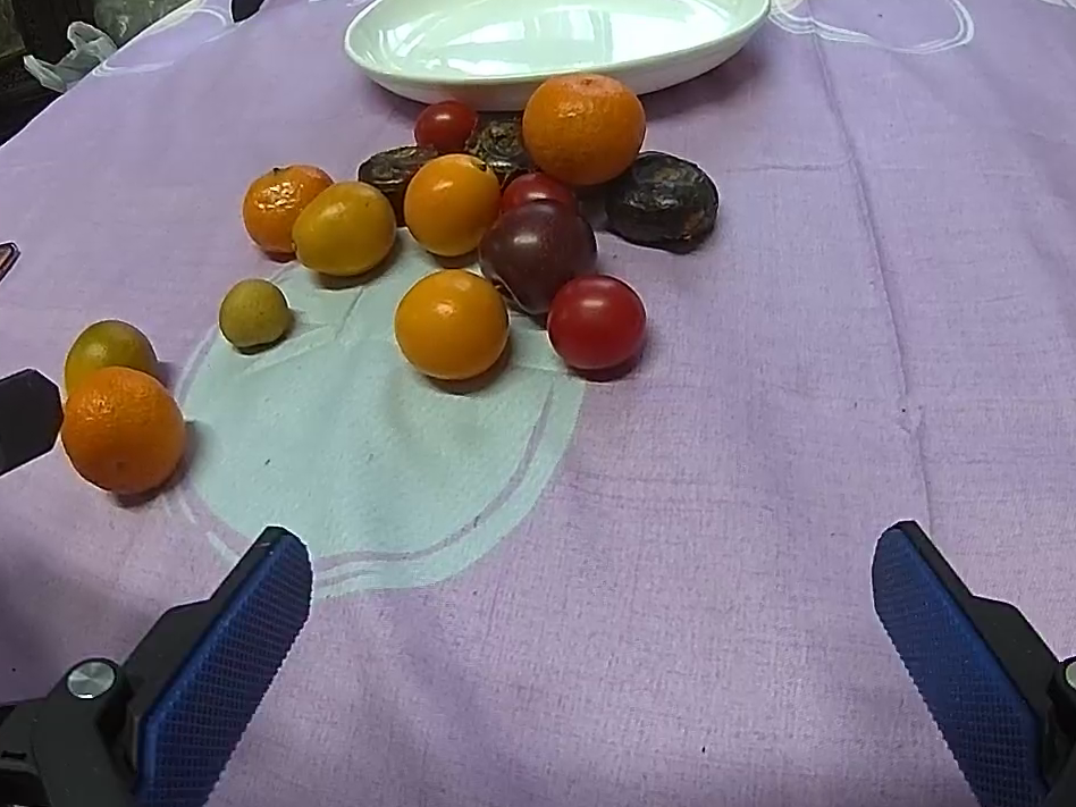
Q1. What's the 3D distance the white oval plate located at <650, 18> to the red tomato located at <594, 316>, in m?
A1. As the crow flies, the white oval plate located at <650, 18> to the red tomato located at <594, 316> is 0.290 m.

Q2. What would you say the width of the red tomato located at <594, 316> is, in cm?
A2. Side to side, the width of the red tomato located at <594, 316> is about 3.0 cm.

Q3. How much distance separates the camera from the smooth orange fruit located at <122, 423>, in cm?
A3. Measured from the camera, the smooth orange fruit located at <122, 423> is 18.0 cm away.

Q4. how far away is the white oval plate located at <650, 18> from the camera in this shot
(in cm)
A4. The range from the camera to the white oval plate located at <650, 18> is 41.9 cm.

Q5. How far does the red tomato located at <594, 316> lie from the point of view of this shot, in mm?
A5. The red tomato located at <594, 316> sits 210 mm from the camera.

